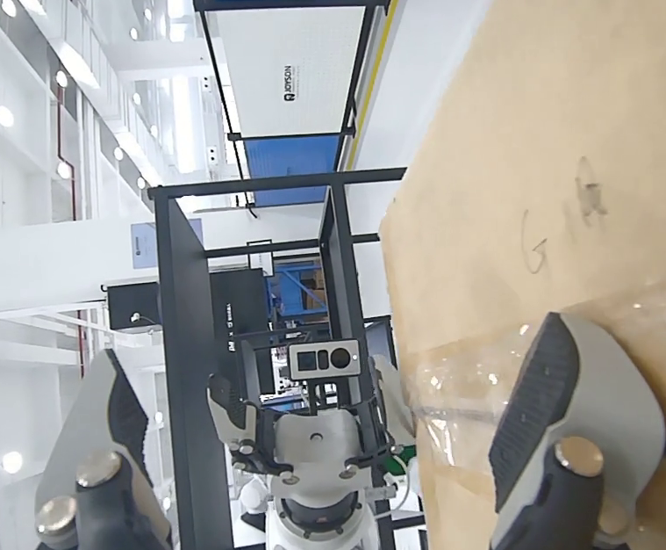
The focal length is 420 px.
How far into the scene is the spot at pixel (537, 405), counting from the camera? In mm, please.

82 millimetres.

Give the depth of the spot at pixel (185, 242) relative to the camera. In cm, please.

89.9 centimetres.

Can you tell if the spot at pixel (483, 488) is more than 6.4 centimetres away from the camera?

Yes.

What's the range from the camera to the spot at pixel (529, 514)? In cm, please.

6.7 centimetres.

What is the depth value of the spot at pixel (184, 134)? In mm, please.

5266 millimetres.

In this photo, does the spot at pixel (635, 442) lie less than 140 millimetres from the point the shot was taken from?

Yes.

